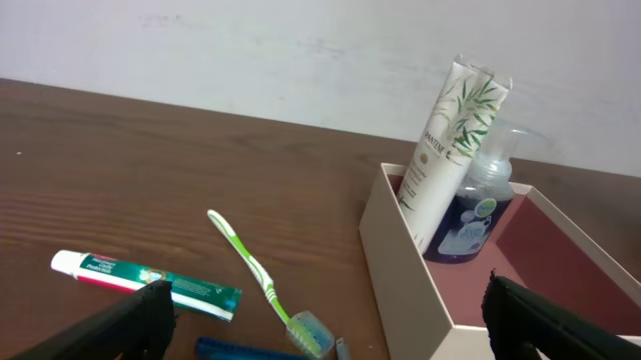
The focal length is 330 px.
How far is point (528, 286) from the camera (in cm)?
36.2
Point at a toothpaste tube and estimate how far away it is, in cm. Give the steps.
Pixel: (105, 271)
Edges: (52, 260), (236, 305)
Size in pixels = √((236 − 52)² + (305 − 260)²) = 189 px
Real size ≈ 14.7 cm
Depth = focal length × real size ÷ size in pixels = 330 × 14.7 ÷ 189 = 25.7 cm
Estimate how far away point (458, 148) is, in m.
0.26
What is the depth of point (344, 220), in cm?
39.9
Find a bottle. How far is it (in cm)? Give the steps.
Pixel: (484, 195)
Edges: (450, 262), (517, 129)
Size in pixels = √((517 − 450)² + (262 − 129)²) = 149 px
Real size ≈ 15.7 cm
Depth = focal length × real size ÷ size in pixels = 330 × 15.7 ÷ 149 = 34.8 cm
